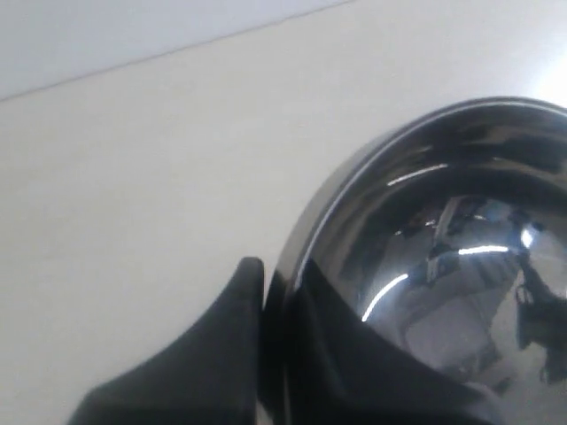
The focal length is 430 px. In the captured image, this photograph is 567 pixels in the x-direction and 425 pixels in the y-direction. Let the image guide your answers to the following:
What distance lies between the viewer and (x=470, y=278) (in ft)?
0.548

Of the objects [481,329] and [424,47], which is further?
[424,47]

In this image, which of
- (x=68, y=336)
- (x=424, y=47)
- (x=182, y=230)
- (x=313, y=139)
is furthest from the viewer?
(x=424, y=47)

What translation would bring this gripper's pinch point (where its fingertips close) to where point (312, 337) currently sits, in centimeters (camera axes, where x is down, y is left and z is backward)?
(-0.3, -0.4, 3.4)

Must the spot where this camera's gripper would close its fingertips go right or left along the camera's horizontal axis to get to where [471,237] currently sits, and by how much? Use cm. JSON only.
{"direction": "right", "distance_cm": 7.3}

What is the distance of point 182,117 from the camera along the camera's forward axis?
31.8 cm

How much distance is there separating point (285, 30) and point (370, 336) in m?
0.349

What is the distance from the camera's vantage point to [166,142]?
0.306m

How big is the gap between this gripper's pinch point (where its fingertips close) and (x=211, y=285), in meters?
0.159

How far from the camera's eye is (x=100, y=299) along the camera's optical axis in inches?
9.86

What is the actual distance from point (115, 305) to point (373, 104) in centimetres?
25.3

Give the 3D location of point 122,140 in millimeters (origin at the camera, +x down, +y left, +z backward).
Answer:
(-36, 108, -297)

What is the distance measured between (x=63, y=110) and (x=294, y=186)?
16.5 cm

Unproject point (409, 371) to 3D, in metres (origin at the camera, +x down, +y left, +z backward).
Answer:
(0.026, -0.019, -0.065)

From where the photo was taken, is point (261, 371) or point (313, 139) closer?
point (261, 371)

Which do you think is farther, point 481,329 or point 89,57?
point 89,57

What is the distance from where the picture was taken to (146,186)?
287 mm

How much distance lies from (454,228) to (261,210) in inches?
6.03

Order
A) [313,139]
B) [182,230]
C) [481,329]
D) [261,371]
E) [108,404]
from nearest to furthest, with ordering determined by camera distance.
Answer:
[108,404]
[261,371]
[481,329]
[182,230]
[313,139]

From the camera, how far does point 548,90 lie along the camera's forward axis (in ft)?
1.403

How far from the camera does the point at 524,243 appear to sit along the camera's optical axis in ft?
0.580

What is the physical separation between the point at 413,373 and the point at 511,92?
1.378 ft

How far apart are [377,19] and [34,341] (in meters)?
0.382

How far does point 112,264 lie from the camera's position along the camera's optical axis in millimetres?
261

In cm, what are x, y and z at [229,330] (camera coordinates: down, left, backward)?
(2.5, 0.9, -7.9)

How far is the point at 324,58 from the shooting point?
14.98 inches

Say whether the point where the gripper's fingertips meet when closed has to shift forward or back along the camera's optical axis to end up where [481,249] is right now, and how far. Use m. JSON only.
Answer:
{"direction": "forward", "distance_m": 0.052}
